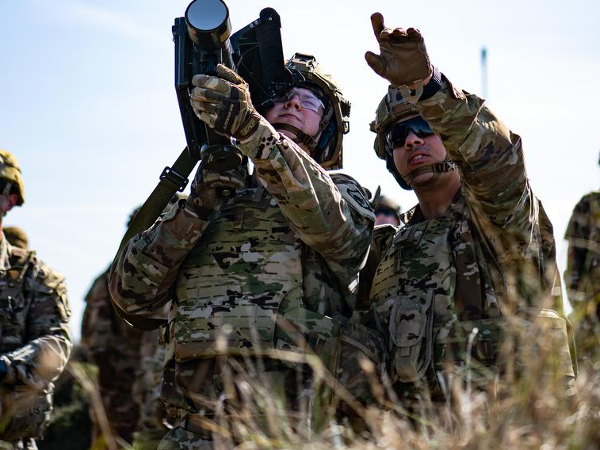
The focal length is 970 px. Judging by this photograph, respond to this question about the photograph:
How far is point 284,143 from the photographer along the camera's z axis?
146 inches

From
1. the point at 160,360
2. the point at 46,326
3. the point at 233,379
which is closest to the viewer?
the point at 233,379

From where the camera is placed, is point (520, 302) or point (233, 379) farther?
point (233, 379)

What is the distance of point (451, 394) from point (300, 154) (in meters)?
1.29

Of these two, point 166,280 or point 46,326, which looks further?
point 46,326

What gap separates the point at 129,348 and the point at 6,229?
220 cm

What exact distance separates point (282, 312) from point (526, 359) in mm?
1585

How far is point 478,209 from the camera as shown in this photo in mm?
3880

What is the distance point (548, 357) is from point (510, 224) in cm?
162

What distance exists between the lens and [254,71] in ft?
14.1

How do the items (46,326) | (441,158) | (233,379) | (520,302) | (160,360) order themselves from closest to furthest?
(520,302)
(233,379)
(441,158)
(46,326)
(160,360)

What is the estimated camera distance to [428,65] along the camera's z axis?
3577mm

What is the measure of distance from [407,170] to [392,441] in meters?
2.46

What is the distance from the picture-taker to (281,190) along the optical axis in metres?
3.70

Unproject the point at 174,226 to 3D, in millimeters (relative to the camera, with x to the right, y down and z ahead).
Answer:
(-505, 5, 3919)

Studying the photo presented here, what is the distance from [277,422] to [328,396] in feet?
4.26

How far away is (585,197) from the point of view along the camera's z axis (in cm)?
986

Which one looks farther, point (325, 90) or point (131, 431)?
point (131, 431)

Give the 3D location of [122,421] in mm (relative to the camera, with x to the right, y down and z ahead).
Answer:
(-1577, 1750, 8631)

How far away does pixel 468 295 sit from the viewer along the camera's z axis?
155 inches

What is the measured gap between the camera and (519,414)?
2.15 metres

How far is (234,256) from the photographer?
393 cm

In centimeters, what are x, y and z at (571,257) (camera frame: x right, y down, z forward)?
(268, 32, 957)
